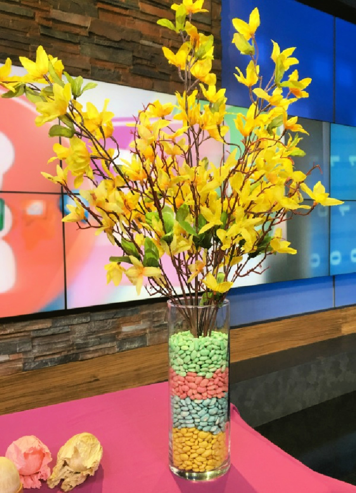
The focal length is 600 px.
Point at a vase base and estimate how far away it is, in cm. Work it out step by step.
Location: (201, 474)
Endpoints: (173, 473), (227, 471)
Apparent span = √((227 − 173)² + (473 − 471)²) = 54 px
True span ≈ 9.1 cm
Distance from the camera = focal length × true span ÷ apparent span = 600 × 9.1 ÷ 54 = 101.1 cm
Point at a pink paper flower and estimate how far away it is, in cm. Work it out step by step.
Location: (30, 460)
Endpoints: (21, 436), (40, 487)
Apparent span = √((40 − 21)² + (487 − 436)²) = 54 px
True span ≈ 8.9 cm
Distance from the camera = focal length × true span ÷ apparent span = 600 × 8.9 ÷ 54 = 98.9 cm
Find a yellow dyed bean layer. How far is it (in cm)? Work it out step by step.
Location: (198, 449)
Endpoints: (172, 447), (227, 453)
Apparent span = √((227 − 172)² + (453 − 447)²) = 55 px
True span ≈ 9.4 cm
Distance from the camera = focal length × true span ÷ apparent span = 600 × 9.4 ÷ 55 = 102.5 cm
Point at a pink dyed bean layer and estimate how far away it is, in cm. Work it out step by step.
Location: (199, 385)
Endpoints: (170, 385), (227, 385)
Apparent span = 227 − 170 = 57 px
True span ≈ 9.6 cm
Distance from the camera = focal length × true span ÷ apparent span = 600 × 9.6 ÷ 57 = 101.1 cm
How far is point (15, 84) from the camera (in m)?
0.933
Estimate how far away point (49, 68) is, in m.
0.905
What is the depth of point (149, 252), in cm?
93.3
